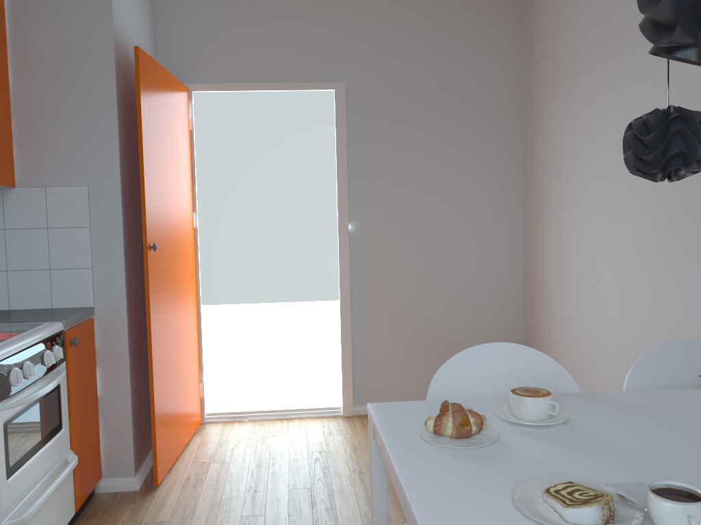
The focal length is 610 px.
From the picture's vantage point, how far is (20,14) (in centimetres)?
267

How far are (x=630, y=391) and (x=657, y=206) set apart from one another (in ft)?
3.81

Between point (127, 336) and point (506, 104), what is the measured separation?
260cm

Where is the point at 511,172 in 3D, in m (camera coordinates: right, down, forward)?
(1.12, -0.52, 3.80)

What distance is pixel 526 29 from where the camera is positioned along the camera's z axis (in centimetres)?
371

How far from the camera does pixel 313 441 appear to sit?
11.0 feet

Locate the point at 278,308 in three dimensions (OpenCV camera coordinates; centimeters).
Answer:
(-139, 138, 1581)

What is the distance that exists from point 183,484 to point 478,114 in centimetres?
269

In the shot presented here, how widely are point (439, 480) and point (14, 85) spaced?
254 cm

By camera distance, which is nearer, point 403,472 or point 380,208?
point 403,472

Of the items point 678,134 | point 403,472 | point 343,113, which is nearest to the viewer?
point 403,472

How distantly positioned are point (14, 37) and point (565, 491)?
2.80m

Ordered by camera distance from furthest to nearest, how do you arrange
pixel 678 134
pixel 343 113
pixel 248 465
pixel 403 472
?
pixel 343 113 → pixel 248 465 → pixel 678 134 → pixel 403 472

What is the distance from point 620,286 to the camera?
8.97 ft

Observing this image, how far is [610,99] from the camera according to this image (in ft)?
9.08

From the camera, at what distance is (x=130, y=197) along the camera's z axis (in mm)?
2903

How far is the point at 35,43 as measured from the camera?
268 cm

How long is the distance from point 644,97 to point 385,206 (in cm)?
161

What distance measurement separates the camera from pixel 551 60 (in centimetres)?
337

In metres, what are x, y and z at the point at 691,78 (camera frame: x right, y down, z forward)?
(1.31, -0.65, 2.22)

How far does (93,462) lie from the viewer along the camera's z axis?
8.83 ft

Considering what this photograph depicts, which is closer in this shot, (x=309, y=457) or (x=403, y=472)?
(x=403, y=472)

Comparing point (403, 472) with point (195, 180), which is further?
point (195, 180)
